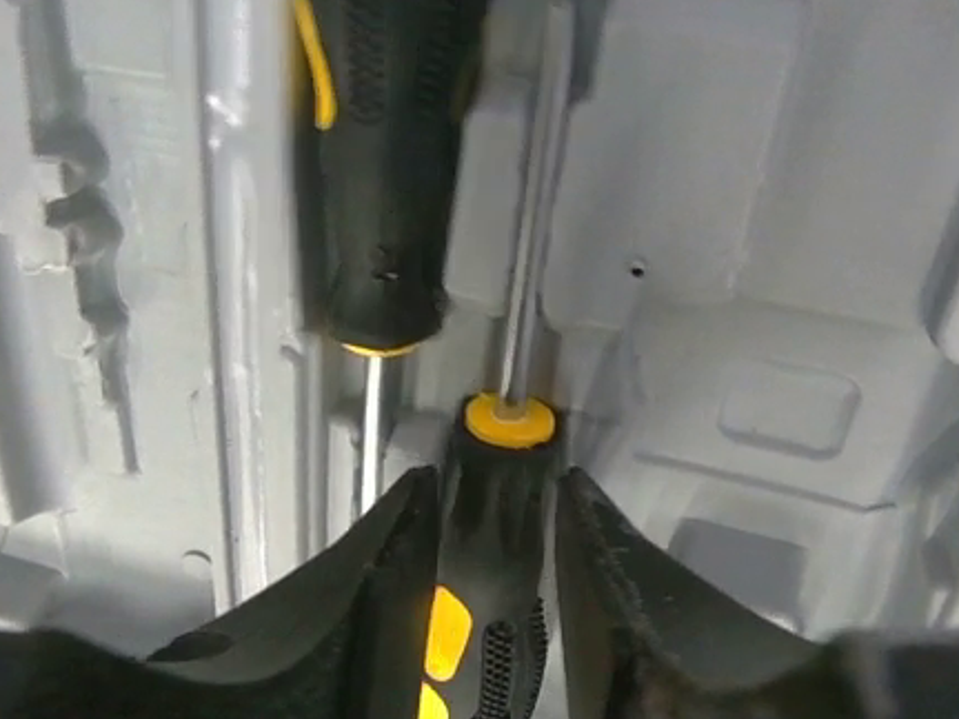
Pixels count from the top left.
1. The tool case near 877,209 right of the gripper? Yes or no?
Yes.
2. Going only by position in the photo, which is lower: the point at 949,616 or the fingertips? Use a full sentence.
The point at 949,616 is lower in the photo.
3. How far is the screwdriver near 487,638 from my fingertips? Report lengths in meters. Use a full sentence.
The distance separating the screwdriver near 487,638 from the fingertips is 0.026 m.
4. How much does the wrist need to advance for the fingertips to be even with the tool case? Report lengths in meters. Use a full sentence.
Ignoring sideways offset, the tool case is ahead of the fingertips along the gripper's axis by 0.013 m.
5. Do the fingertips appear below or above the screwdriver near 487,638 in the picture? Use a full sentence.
In the picture, the fingertips are above the screwdriver near 487,638.
